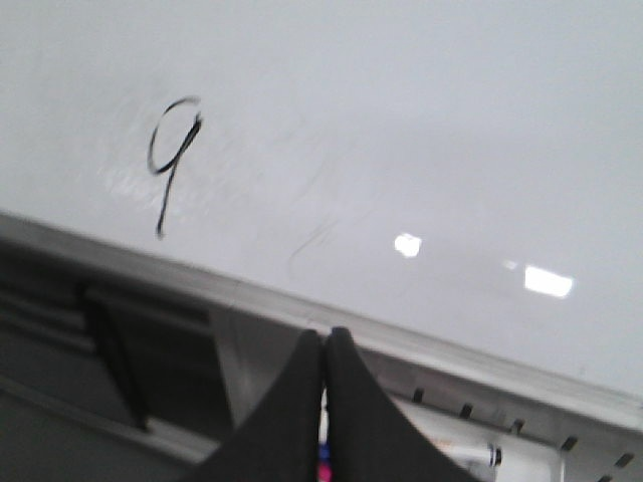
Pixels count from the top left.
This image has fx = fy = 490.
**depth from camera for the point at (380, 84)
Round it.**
30 cm

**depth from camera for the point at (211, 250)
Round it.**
34 cm

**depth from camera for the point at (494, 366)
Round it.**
29 cm

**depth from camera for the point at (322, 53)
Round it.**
31 cm

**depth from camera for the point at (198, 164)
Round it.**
34 cm

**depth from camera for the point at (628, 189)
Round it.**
27 cm

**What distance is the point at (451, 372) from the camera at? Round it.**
29 cm

